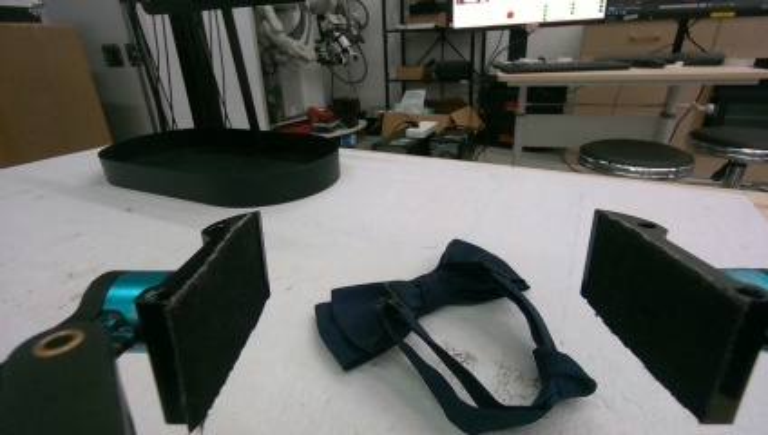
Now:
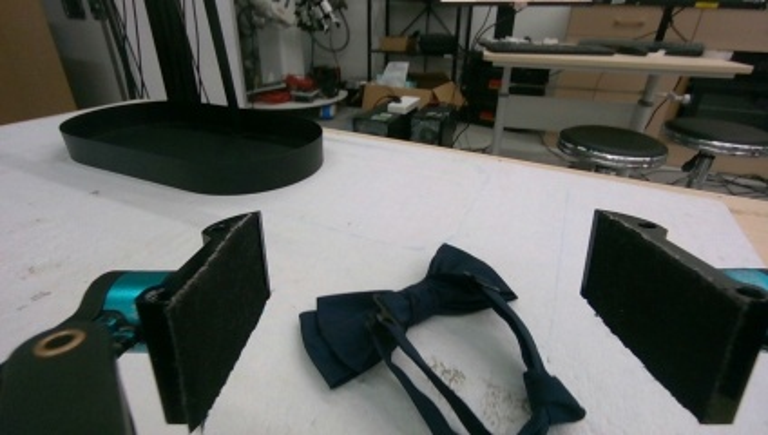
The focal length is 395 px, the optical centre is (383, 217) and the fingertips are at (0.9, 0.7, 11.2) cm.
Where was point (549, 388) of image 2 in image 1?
[559, 362]
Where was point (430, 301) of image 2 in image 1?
[441, 290]
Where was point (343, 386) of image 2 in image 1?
[356, 369]
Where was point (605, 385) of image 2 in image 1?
[620, 365]
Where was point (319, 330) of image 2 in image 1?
[333, 318]
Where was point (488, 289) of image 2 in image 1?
[497, 274]
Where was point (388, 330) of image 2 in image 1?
[399, 313]
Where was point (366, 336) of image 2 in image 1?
[378, 320]
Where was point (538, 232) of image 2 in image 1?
[551, 229]
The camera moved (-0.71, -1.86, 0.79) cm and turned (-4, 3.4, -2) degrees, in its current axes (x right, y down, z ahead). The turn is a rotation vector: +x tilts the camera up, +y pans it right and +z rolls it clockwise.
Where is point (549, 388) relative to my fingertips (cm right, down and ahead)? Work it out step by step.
Match in image 1: (559, 362)
Lens distortion: small
Corrected for the turn = (559, 362) rotated by (4, -3.4, 2) degrees = (524, 334)
Parallax in y = 334 − 388 = -54 px
Pixels from centre = 334 − 217 = 117 px
Depth = (focal length × move down − pixels from centre × move ahead) ÷ parallax = (395 × (-1.86) − 117 × 0.79) ÷ (-54) = (-734.7 − 92.43) ÷ (-54) = -827.13 ÷ (-54) = 15.3 cm
Right of the camera = (x − centre x) × depth ÷ focal length = (549 − 383) × 15.3 ÷ 395 = 6.4 cm
Down from the camera = (y − centre y) × depth ÷ focal length = (388 − 217) × 15.3 ÷ 395 = 6.6 cm
From the fingertips = (right, down, depth) − fingertips = (6.4, 6.6, 15.3) − (0.9, 0.7, 11.2) = (5.5, 5.9, 4.1) cm
Would the fingertips close on that exact spot? no
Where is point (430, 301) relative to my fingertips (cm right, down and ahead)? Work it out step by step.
Match in image 1: (441, 290)
Lens distortion: small
Corrected for the turn = (441, 290) rotated by (4, -3.4, 2) degrees = (415, 263)
Parallax in y = 263 − 301 = -38 px
Pixels from centre = 263 − 217 = 46 px
Depth = (focal length × move down − pixels from centre × move ahead) ÷ parallax = (395 × (-1.86) − 46 × 0.79) ÷ (-38) = (-734.7 − 36.34) ÷ (-38) = -771.04 ÷ (-38) = 20.3 cm
Right of the camera = (x − centre x) × depth ÷ focal length = (430 − 383) × 20.3 ÷ 395 = 2.4 cm
Down from the camera = (y − centre y) × depth ÷ focal length = (301 − 217) × 20.3 ÷ 395 = 4.3 cm
From the fingertips = (right, down, depth) − fingertips = (2.4, 4.3, 20.3) − (0.9, 0.7, 11.2) = (1.5, 3.6, 9.1) cm
Would the fingertips close on that exact spot? no
